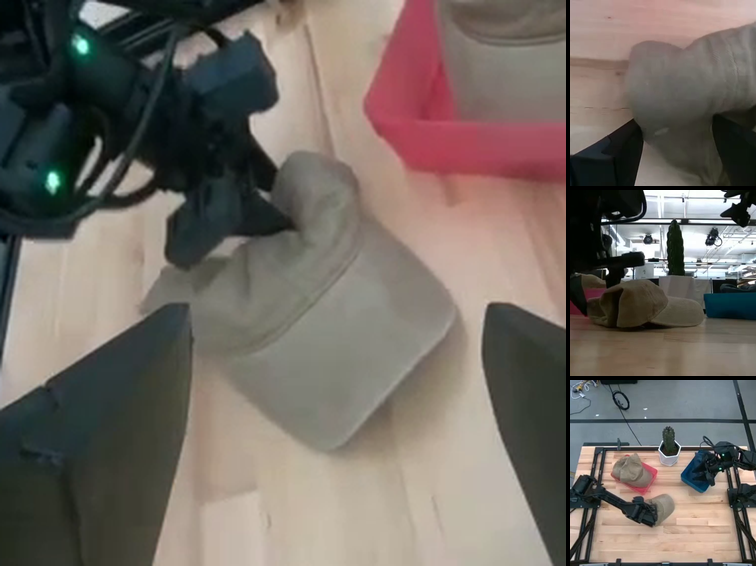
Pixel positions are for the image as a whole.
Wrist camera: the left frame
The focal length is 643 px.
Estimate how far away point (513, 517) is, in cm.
33.4
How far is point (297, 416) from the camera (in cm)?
39.6
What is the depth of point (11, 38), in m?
0.33
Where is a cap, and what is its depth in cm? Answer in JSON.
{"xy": [308, 286], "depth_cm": 40.3}
